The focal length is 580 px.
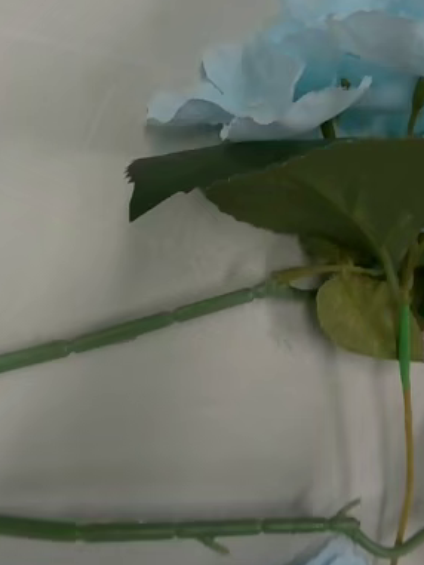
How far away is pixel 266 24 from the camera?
0.664 ft

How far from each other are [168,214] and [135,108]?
36 millimetres

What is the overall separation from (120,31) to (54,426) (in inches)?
5.04

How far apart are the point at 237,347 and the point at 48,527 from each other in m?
0.087

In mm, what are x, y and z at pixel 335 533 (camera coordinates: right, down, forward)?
(53, 107, 253)

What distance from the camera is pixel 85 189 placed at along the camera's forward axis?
0.604 feet

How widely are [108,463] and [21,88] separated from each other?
0.409ft

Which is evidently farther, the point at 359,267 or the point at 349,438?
the point at 349,438

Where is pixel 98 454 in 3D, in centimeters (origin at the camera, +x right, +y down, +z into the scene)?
(-3.8, 5.7, 20.0)

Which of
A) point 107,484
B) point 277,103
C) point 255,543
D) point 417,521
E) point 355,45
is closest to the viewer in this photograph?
point 355,45

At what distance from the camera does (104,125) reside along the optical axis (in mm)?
183

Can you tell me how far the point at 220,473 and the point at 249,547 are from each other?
0.120ft

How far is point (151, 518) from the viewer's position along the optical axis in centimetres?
21.3

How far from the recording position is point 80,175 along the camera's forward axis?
0.600ft

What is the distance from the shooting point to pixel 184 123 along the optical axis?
0.191 metres

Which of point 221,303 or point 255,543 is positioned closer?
point 221,303

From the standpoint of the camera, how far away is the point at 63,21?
0.567ft

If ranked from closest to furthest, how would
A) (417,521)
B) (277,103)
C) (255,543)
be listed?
(277,103) < (255,543) < (417,521)

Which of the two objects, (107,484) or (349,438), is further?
(349,438)

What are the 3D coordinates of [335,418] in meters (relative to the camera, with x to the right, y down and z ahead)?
(0.052, 0.057, 0.245)

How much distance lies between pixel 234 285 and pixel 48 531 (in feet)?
0.336

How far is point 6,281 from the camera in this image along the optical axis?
178 millimetres

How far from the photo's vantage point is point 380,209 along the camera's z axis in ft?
0.550
